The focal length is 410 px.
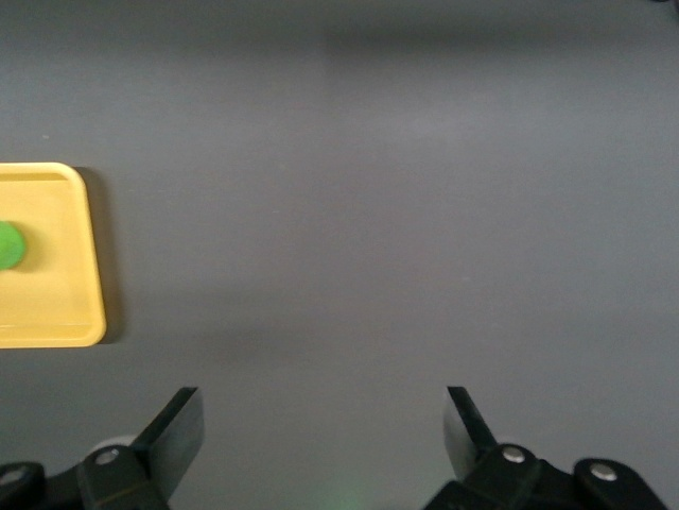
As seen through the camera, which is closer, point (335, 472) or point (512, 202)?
point (512, 202)

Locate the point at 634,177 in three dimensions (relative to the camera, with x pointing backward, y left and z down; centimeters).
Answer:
(-57.2, -41.2, -11.1)

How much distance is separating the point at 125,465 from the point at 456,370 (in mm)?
592

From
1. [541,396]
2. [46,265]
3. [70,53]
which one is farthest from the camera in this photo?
[541,396]

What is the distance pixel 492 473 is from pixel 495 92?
556 mm

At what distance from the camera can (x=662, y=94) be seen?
0.549 meters

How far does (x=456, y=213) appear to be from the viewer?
583 millimetres

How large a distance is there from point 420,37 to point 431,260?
302 millimetres

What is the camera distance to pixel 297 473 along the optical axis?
2.205ft

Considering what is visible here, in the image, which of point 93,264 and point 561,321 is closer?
point 93,264

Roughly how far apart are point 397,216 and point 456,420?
47.0 centimetres

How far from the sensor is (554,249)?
593 mm

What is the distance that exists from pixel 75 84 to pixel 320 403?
22.66 inches

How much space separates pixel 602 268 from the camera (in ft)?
1.964

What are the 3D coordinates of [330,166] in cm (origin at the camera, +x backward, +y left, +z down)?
(-57.1, 1.6, -12.5)

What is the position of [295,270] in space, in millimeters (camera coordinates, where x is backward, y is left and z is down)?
(-602, 68, 20)

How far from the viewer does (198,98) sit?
554 millimetres

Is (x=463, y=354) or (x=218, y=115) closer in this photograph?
(x=218, y=115)

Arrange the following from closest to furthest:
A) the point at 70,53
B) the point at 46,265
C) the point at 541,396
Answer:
1. the point at 70,53
2. the point at 46,265
3. the point at 541,396

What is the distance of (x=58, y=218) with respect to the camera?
23.08 inches

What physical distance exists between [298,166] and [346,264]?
154 millimetres

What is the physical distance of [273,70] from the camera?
547 mm

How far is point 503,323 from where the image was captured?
24.29 inches
